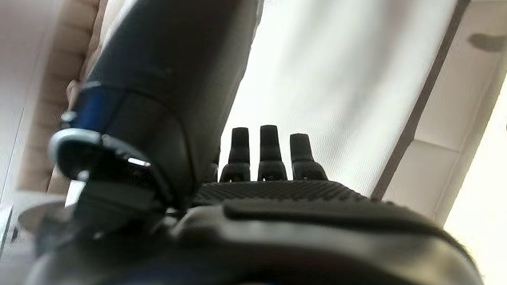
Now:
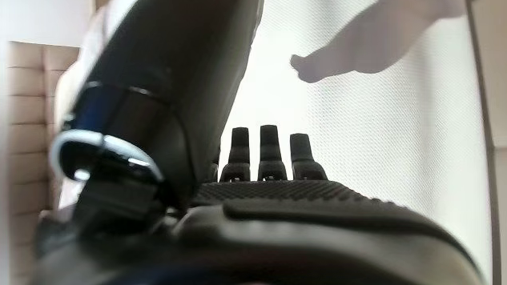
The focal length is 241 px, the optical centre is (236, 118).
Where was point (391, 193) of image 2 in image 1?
[298, 108]
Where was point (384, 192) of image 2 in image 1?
[295, 107]
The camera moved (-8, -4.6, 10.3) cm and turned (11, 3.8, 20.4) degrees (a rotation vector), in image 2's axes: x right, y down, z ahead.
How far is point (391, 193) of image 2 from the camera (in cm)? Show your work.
Same point in image 1: (298, 108)
Lens distortion: small
With the camera's turn undone = (298, 108) rotated by (-11, -3.8, -20.4) degrees = (282, 135)
Disparity in x = 282 − 391 = -109 px
Pixels from centre = 282 − 236 = 46 px
Depth = (focal length × move right − pixels from centre × move ahead) / disparity = (241 × (-8) − 46 × 10.3) / (-109) = (-1928 − 473.8) / (-109) = -2401.8 / (-109) = 22.0 cm
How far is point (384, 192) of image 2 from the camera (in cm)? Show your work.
Same point in image 1: (295, 107)
Lens distortion: small
With the camera's turn undone = (295, 107) rotated by (-11, -3.8, -20.4) degrees = (279, 135)
Disparity in x = 279 − 384 = -105 px
Pixels from centre = 279 − 236 = 43 px
Depth = (focal length × move right − pixels from centre × move ahead) / disparity = (241 × (-8) − 43 × 10.3) / (-105) = (-1928 − 442.9) / (-105) = -2370.9 / (-105) = 22.6 cm
